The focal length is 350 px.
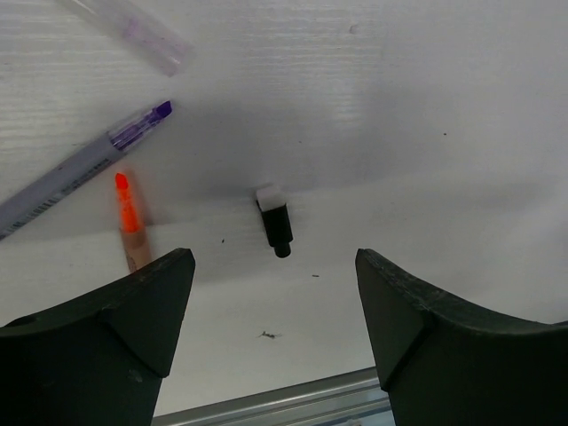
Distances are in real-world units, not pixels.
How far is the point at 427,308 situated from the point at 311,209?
0.344ft

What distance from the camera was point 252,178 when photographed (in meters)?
0.163

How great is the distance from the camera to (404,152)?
0.177m

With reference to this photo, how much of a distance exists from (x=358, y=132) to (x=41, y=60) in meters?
0.127

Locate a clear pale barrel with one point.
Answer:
(133, 31)

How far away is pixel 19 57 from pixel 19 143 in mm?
31

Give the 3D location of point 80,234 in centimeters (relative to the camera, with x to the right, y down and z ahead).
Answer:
(-9.3, 0.8, 15.5)

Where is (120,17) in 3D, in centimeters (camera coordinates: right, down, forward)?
(-5.5, -6.7, 11.4)

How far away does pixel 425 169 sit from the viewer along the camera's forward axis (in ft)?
0.613

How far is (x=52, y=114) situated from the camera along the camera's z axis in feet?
0.412

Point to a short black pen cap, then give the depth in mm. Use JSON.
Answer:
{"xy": [273, 223], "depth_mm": 169}

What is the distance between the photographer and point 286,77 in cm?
14.0

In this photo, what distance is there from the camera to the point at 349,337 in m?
0.262

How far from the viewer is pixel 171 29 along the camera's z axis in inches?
4.74

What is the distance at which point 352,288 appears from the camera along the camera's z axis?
0.752 feet

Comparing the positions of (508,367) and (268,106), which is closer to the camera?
(508,367)

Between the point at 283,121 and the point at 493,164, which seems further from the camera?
the point at 493,164

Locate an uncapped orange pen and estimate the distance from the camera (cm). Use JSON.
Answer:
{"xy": [130, 213], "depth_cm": 15.0}

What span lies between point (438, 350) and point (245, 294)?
14.6cm

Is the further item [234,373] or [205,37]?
[234,373]
